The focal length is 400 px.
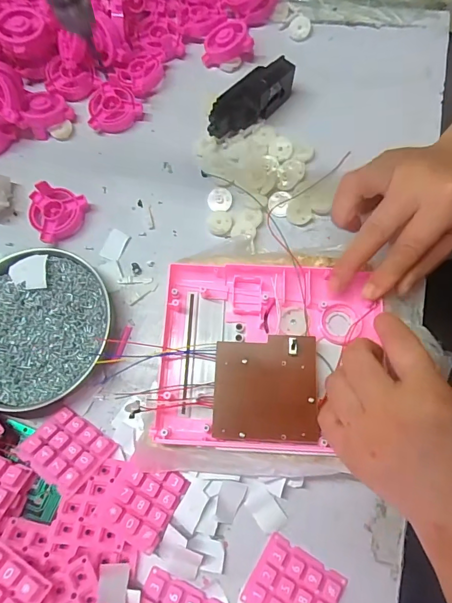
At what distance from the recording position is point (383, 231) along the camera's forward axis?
278mm

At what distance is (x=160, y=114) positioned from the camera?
41.7 cm

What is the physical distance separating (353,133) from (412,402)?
27.7cm

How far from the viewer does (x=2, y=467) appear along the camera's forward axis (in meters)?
0.294

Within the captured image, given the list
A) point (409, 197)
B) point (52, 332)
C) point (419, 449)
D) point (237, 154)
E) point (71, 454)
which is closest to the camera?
point (419, 449)

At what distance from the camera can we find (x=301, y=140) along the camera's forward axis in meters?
0.390

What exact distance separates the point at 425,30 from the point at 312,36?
0.117m

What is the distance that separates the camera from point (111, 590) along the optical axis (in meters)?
0.270

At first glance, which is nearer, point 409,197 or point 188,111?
point 409,197

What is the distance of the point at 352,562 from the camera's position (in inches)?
11.34

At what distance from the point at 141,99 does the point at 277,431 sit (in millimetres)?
358

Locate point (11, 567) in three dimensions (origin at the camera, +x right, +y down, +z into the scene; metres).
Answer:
(-0.135, 0.167, 0.252)

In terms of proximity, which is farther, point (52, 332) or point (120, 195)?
point (120, 195)

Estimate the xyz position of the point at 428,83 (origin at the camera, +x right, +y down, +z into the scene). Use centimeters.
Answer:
(20.2, -21.8, 40.0)

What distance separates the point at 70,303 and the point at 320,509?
10.33 inches

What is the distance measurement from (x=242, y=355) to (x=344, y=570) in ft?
0.555

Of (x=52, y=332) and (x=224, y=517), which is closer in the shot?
(x=224, y=517)

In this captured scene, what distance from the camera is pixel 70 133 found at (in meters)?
0.417

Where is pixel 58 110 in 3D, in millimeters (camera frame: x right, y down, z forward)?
(-171, -195, 410)

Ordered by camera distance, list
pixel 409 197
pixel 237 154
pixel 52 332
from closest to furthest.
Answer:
pixel 409 197 < pixel 52 332 < pixel 237 154

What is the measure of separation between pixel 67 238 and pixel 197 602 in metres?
0.317

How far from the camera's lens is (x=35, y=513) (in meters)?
0.301

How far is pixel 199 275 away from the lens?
1.029 feet
